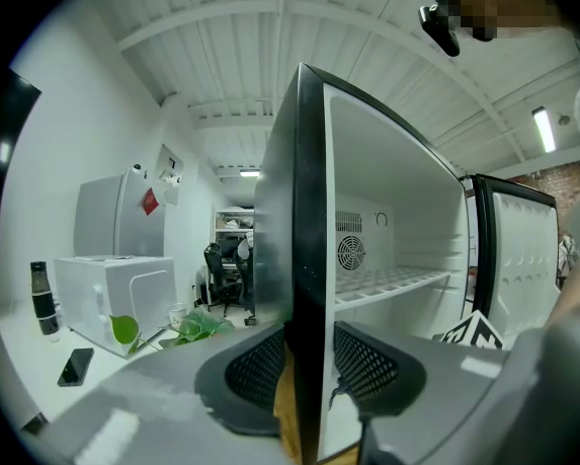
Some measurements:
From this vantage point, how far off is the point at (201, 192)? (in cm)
270.7 cm
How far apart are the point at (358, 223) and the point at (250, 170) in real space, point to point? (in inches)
120.3 in
